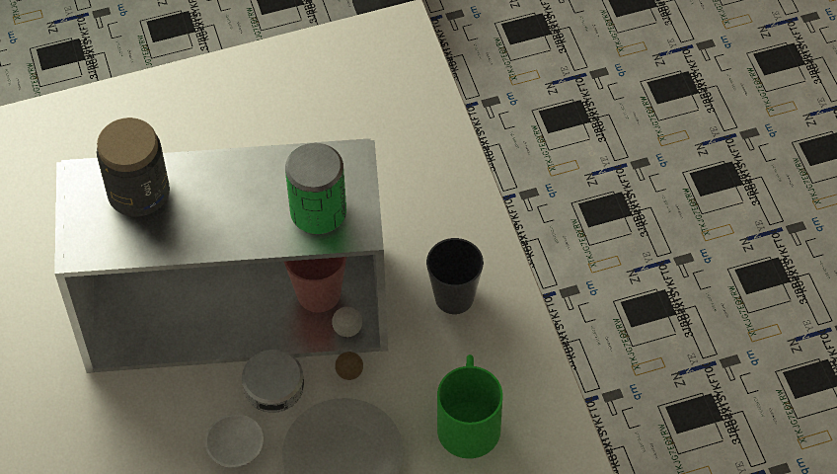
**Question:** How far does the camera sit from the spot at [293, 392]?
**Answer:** Estimated at 9 ft.

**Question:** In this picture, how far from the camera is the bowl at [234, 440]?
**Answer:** The depth is 9 ft.

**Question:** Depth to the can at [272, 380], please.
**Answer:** It's about 9 ft away.

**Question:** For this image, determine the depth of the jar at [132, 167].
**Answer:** It's about 8 ft away.

